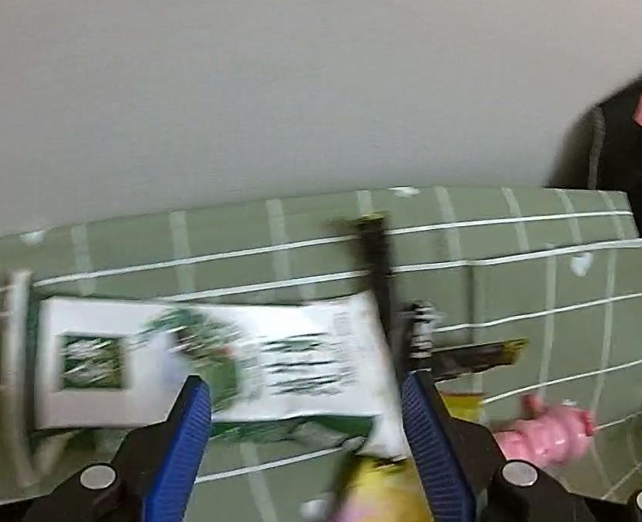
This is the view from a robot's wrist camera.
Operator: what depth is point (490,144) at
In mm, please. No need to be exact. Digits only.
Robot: 261
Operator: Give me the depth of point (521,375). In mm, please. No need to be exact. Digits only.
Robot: 258
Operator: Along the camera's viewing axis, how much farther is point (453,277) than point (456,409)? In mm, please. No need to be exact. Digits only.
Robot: 41
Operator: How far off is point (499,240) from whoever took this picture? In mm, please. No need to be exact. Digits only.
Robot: 249
